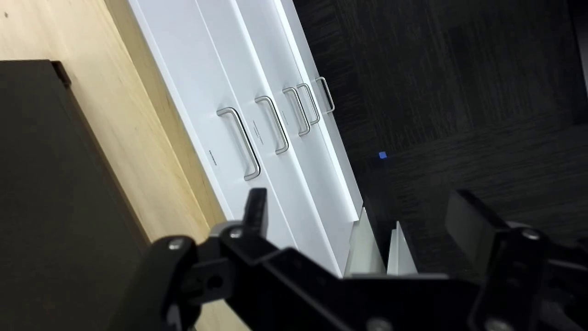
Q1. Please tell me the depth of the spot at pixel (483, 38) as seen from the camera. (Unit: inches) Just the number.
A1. 39.9

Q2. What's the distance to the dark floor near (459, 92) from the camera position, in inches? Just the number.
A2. 42.3

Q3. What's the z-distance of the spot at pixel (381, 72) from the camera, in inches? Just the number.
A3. 44.2

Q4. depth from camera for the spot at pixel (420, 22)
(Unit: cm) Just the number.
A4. 104.8

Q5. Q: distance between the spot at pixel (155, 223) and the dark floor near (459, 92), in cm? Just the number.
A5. 100.4

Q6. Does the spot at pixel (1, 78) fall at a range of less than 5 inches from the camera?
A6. No

